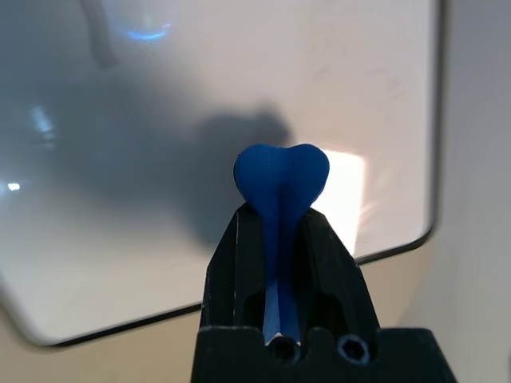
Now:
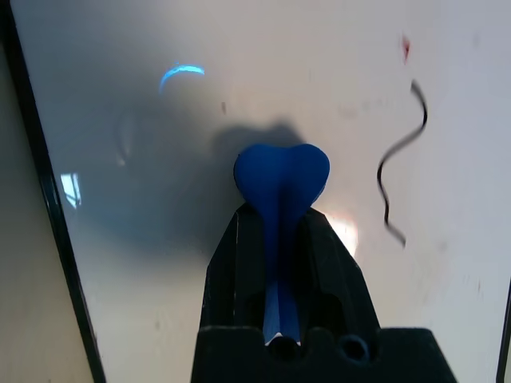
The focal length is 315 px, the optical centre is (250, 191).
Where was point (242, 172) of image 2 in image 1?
moved
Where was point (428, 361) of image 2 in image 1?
on the gripper
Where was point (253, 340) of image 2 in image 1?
on the gripper
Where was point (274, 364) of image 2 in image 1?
on the gripper
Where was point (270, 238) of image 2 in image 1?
on the gripper
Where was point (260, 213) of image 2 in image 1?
on the gripper
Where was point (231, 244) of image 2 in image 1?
on the gripper
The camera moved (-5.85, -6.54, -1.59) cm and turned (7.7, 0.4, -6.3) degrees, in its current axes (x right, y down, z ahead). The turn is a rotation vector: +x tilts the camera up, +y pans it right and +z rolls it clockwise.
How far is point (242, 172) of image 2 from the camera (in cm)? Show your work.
Same point in image 1: it moved, so can't triangulate
Depth ≈ 10.8 cm
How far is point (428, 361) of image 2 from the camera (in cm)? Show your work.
Same point in image 1: it moves with the camera, so can't triangulate
Depth ≈ 6.0 cm
